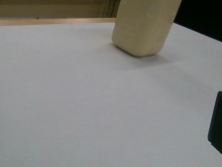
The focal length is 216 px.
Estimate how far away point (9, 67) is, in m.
0.293
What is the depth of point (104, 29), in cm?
51.7
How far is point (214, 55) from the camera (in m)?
0.503
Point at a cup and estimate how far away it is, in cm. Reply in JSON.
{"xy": [145, 20], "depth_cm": 35.8}
